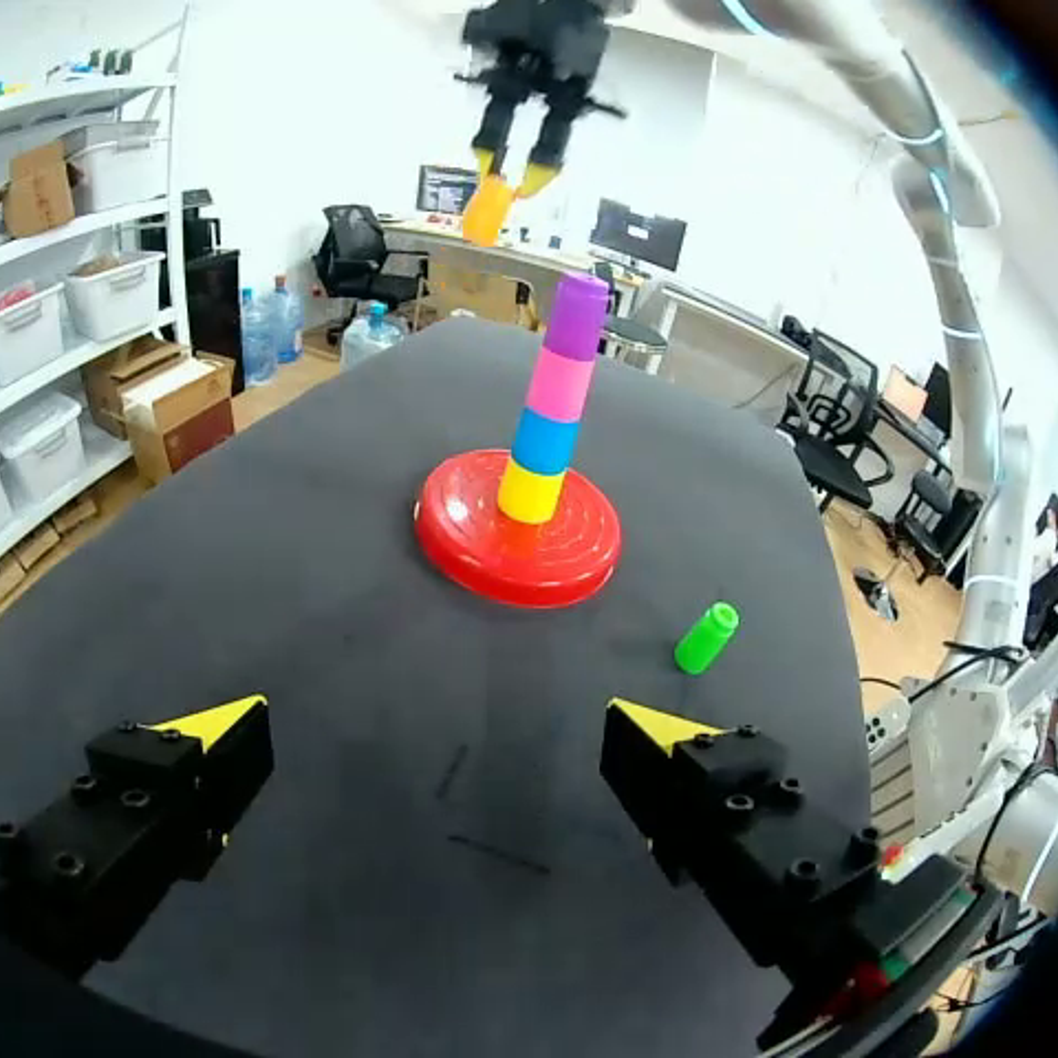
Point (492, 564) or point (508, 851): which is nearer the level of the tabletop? point (508, 851)
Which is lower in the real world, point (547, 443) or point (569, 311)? point (547, 443)
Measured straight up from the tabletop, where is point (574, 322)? about 7.2 inches
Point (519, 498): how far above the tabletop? about 1.7 inches
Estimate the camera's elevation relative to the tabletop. about 9.8 inches
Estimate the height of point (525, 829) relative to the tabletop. about 0.0 inches
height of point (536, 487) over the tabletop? about 2.2 inches
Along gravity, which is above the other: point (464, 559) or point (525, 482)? point (525, 482)
